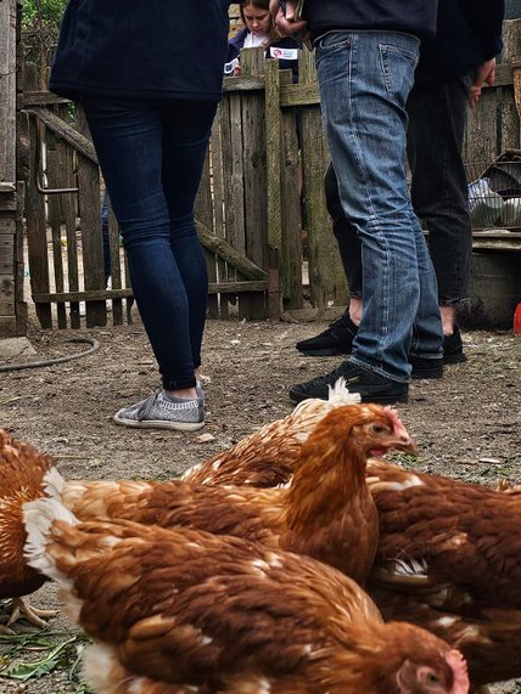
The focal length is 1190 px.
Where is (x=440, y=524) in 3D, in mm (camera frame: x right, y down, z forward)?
(366, 364, 2461)

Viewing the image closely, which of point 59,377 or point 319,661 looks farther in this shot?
point 59,377

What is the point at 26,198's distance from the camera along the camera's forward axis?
8.79 meters

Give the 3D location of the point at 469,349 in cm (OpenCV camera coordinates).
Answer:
(123, 2, 714)

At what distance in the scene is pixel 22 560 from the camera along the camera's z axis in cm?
293

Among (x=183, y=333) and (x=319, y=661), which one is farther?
(x=183, y=333)

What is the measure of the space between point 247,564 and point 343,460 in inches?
14.1

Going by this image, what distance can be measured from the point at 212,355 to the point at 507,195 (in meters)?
3.44

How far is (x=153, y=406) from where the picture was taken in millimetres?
4930

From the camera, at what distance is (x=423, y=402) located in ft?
17.5

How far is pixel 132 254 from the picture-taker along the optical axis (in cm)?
467

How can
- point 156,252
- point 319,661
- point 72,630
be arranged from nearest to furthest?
point 319,661 < point 72,630 < point 156,252

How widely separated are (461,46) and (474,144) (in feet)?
16.2

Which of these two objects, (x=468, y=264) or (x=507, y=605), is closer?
(x=507, y=605)

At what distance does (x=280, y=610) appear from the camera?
6.72 ft

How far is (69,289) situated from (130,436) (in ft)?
14.6

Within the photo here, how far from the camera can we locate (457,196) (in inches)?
233

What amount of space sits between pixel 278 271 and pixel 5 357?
9.29 ft

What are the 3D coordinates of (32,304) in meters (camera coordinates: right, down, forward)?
(-1.81, -0.34, 9.30)

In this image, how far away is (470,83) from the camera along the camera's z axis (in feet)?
19.3

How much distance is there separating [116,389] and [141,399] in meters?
0.36

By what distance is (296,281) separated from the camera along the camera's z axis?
9366 millimetres

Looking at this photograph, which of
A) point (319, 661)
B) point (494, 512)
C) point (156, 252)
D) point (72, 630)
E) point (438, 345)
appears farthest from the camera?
point (438, 345)
